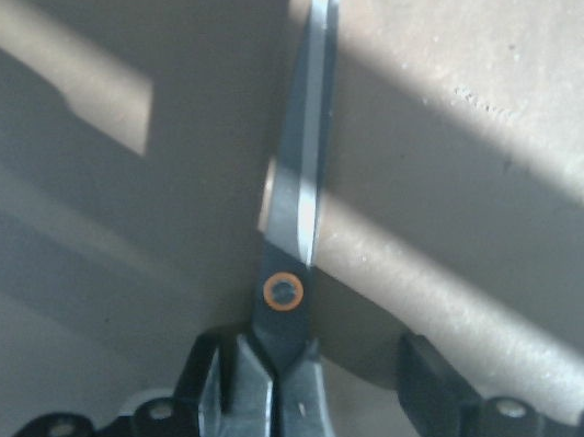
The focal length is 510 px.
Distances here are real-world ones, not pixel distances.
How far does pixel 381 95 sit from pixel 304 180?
0.030 meters

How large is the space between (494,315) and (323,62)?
0.082 metres

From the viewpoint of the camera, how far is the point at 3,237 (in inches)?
5.50

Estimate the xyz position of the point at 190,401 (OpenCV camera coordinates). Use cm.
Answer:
(-2.3, 4.1, 11.3)

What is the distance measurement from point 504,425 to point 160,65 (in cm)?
11.4

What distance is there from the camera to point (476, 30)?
0.130 metres

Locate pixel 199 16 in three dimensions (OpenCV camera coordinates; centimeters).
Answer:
(-2.3, -5.1, 13.0)

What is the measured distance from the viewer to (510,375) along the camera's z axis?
0.145 m

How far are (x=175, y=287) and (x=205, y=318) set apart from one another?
12 millimetres

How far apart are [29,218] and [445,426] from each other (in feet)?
0.393

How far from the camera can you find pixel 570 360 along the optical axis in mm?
144

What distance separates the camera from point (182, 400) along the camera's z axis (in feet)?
0.371

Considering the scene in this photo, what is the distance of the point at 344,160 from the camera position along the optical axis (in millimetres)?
136

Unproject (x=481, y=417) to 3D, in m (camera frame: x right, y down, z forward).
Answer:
(0.039, 0.041, 0.104)

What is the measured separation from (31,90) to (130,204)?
3.9 cm

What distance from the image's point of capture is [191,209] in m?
0.138

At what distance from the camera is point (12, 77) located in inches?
5.21

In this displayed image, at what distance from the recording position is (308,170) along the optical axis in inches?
5.12
